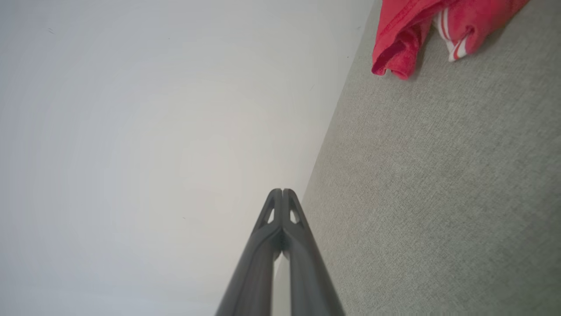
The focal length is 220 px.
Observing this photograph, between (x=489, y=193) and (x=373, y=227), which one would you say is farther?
(x=373, y=227)

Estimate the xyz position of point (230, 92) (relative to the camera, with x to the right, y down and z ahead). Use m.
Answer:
(-0.120, -0.161, 0.528)

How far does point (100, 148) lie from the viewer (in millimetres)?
533

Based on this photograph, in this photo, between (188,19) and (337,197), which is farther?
(188,19)

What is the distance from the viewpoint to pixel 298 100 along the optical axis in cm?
55.6

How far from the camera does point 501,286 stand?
0.353ft

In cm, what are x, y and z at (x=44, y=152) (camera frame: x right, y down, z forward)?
(-59.7, -1.4, 52.1)

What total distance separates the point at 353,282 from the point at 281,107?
42.7cm

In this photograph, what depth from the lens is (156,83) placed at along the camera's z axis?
49.1 cm

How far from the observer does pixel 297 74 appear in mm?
529

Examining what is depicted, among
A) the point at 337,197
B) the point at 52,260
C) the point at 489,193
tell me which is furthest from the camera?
the point at 52,260

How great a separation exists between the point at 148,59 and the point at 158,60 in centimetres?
2.1

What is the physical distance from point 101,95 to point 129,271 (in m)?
0.587

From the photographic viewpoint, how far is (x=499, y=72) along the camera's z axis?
123mm

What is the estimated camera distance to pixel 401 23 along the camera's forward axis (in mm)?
165

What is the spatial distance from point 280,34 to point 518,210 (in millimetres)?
509

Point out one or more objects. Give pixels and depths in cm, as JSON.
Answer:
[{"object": "garment", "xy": [420, 30], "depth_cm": 17.6}]

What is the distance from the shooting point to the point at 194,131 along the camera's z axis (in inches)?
21.76
